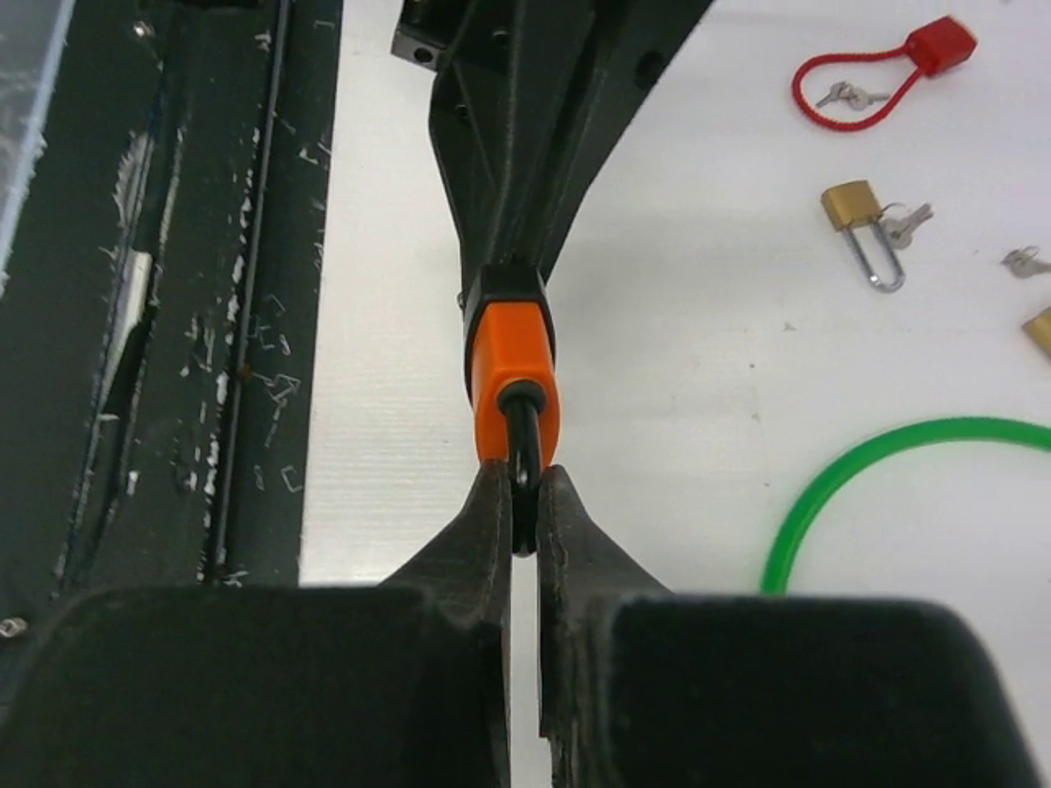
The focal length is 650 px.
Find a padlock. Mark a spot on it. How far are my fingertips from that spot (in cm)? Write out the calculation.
Where the fingertips would meet: pixel (528, 482), depth ≈ 14.9 cm
Padlock: pixel (851, 206), depth ≈ 39.2 cm
Forward = object depth - fingertip depth = 39.2 - 14.9 = 24.3 cm
Right of the fingertips ≈ 19.8 cm
Down from the fingertips ≈ -13.9 cm
Total distance = √(forward² + right² + down²) = √(24.3² + 19.8² + (-13.9)²) = 34.3 cm
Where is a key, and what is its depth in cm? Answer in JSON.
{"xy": [899, 230], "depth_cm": 39.9}
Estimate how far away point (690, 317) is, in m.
0.367
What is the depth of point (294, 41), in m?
0.423
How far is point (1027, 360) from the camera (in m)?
0.378
